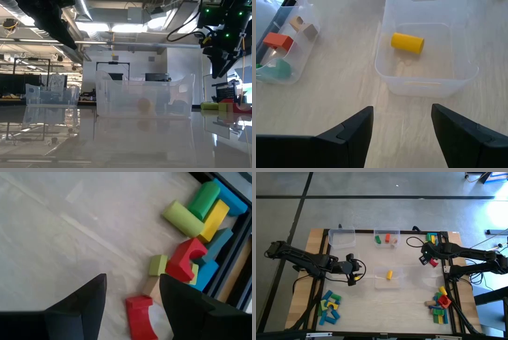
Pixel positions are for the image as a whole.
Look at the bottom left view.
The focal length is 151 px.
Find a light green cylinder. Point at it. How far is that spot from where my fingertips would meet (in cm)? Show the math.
Where the fingertips would meet: pixel (134, 281), depth ≈ 10.9 cm
Light green cylinder: pixel (183, 218), depth ≈ 22.3 cm
Ahead = object depth - fingertip depth = 22.3 - 10.9 = 11.4 cm
Right of the fingertips ≈ 8.3 cm
Down from the fingertips ≈ -7.5 cm
Straight-line distance = √(ahead² + right² + down²) = √(11.4² + 8.3² + (-7.5)²) = 16.0 cm
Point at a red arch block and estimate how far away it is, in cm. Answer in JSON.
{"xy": [139, 314], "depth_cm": 21.4}
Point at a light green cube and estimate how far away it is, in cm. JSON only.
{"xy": [158, 264], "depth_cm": 21.4}
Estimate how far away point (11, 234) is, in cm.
19.9
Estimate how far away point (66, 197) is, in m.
0.218
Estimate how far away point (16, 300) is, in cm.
19.5
